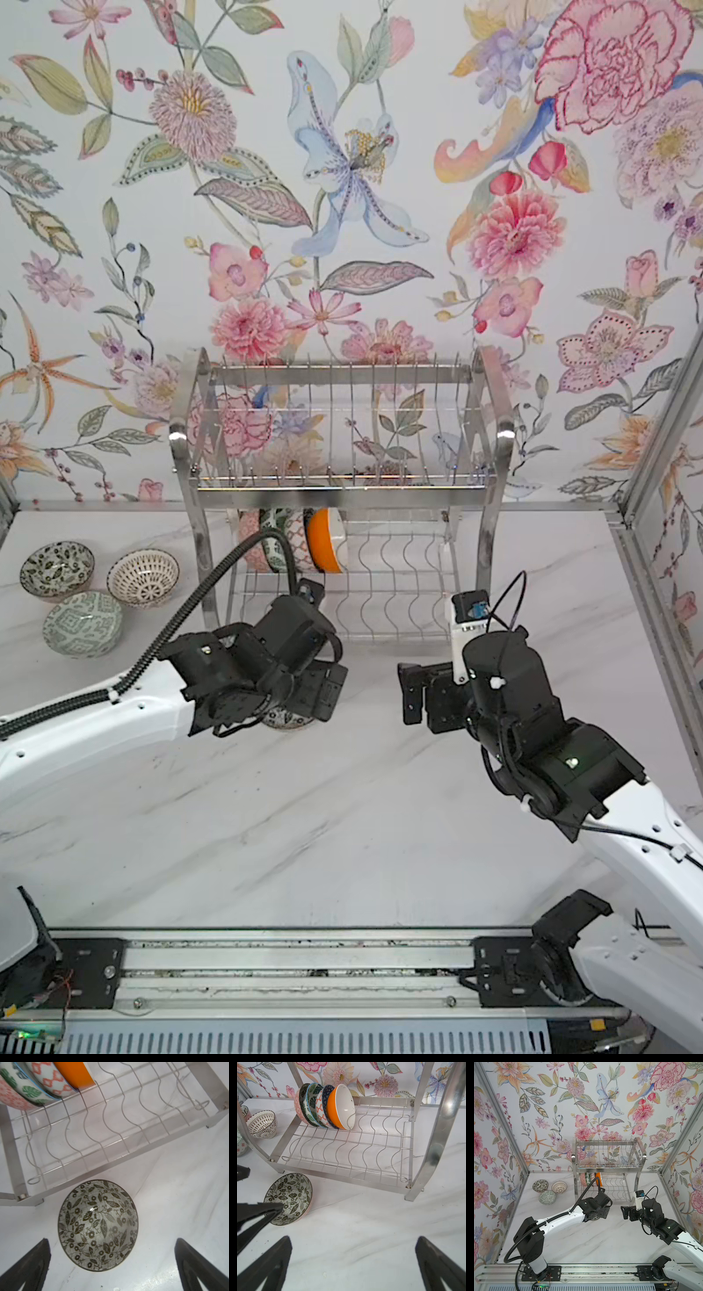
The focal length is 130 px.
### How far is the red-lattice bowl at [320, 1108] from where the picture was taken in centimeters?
approximately 34.7 centimeters

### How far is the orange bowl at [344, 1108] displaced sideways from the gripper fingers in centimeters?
left by 1.9 centimeters

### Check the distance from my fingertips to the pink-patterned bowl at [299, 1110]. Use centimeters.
approximately 37.7 centimeters

